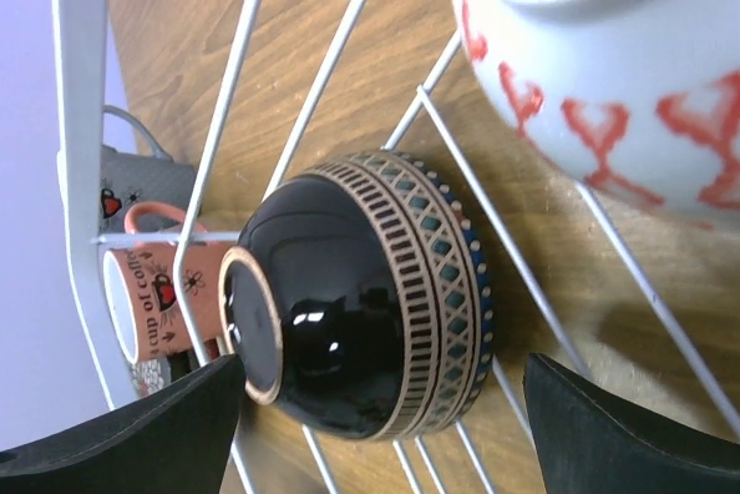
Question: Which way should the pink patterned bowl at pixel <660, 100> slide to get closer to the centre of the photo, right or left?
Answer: left

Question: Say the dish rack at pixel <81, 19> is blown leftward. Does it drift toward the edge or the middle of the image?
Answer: the edge

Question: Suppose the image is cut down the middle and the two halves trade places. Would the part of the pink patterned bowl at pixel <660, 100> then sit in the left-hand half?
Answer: yes

